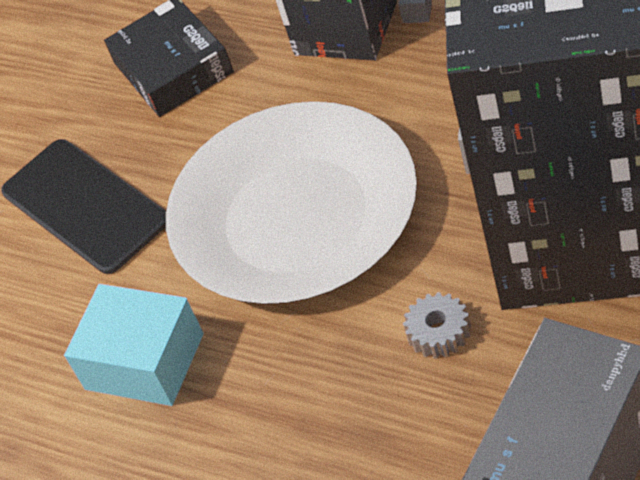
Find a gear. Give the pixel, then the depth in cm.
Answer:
(439, 335), 113.7 cm

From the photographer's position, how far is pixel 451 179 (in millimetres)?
1240

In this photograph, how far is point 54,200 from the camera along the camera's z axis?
130.3 cm

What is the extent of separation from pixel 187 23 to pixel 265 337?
310mm

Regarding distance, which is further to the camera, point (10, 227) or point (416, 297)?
point (10, 227)

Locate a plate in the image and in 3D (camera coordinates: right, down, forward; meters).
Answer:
(290, 202), at (-0.022, -0.028, 1.255)

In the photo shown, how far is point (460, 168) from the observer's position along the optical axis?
1244 mm

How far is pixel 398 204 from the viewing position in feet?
3.977

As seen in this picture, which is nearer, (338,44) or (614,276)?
(614,276)

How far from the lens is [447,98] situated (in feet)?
4.233

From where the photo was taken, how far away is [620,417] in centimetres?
98.7

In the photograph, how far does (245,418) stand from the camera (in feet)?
3.769

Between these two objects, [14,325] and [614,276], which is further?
[14,325]

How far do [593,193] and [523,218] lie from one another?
0.050 meters

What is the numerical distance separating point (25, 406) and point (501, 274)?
0.356 meters

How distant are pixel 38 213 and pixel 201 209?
136 mm

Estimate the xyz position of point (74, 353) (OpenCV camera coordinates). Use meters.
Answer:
(-0.171, 0.079, 1.159)

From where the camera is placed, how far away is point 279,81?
4.401 ft

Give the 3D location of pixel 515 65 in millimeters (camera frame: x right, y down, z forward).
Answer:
(113, -101, 964)
